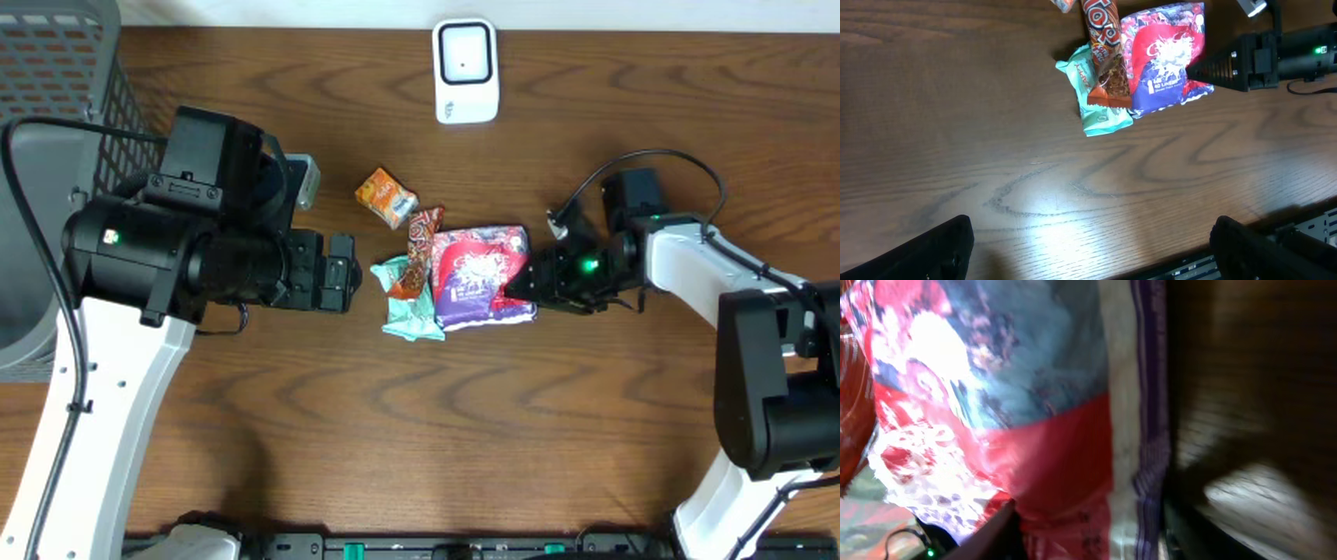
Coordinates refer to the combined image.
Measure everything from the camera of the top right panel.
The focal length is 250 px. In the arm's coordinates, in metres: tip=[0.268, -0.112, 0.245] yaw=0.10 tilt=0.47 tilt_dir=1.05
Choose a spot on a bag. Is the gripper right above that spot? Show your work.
Bag: pixel (1166, 54)
Spot straight below the gripper: (1035, 149)
Error right in the picture ~ 0.153 m
Error up in the picture ~ 0.122 m
Picture right, in the arm's axes = (cos(yaw), sin(yaw)) = (cos(0.10), sin(0.10)) = (0.995, 0.100)
Picture up, in the arm's axes = (-sin(yaw), cos(yaw)) = (-0.100, 0.995)
Move = error right * picture right + error up * picture up = 0.153 * (0.995, 0.100) + 0.122 * (-0.100, 0.995) = (0.140, 0.137) m
Goal = tip + move = (0.268, -0.112) + (0.140, 0.137) = (0.408, 0.025) m
Length of the move = sqrt(0.140**2 + 0.137**2) = 0.196 m
Lined up (within 0.02 m)? 0.196 >= 0.02, so no
